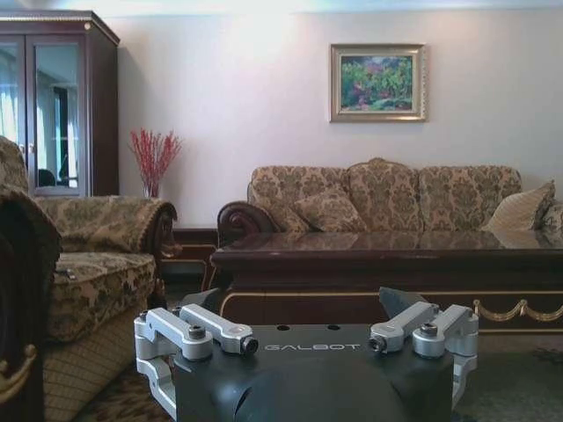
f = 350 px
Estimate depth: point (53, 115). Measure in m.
2.56 m
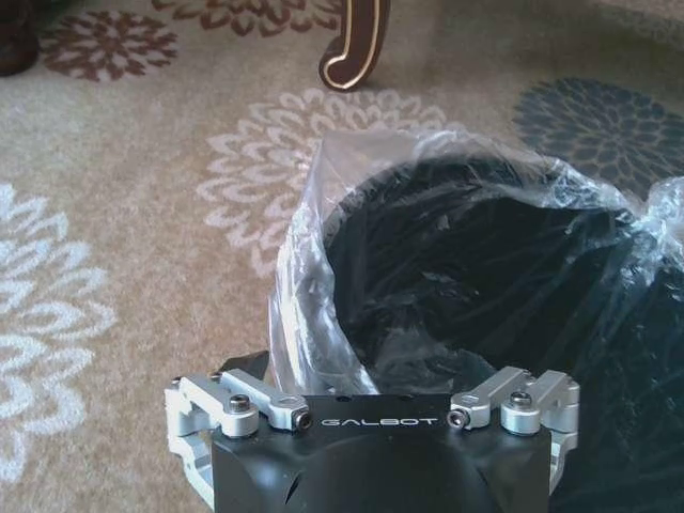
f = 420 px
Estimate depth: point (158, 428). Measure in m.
0.39 m
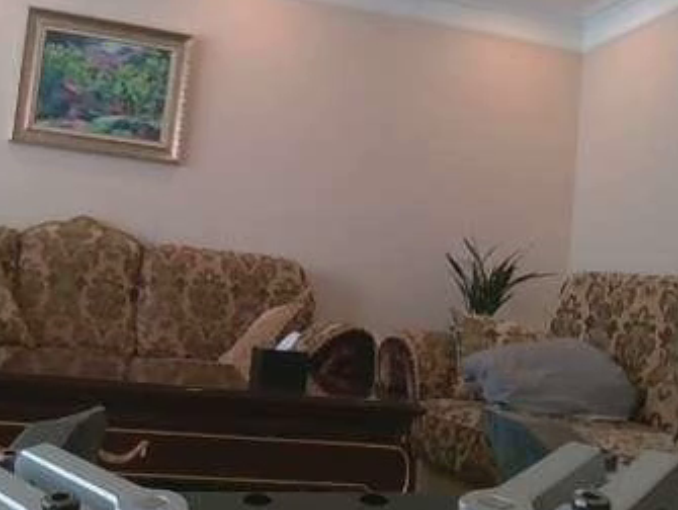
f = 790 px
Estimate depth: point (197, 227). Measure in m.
3.78 m
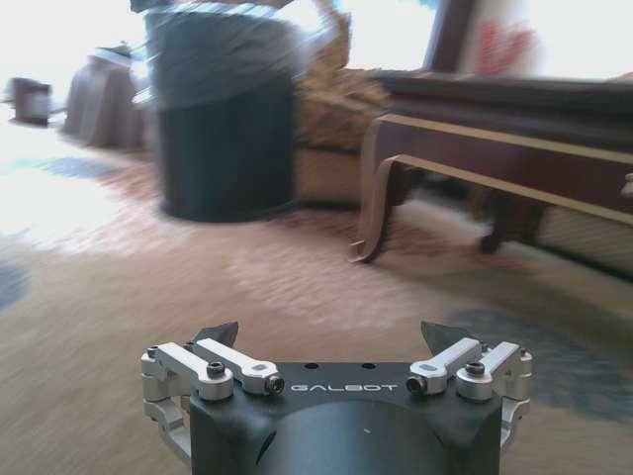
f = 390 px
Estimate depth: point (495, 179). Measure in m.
0.74 m
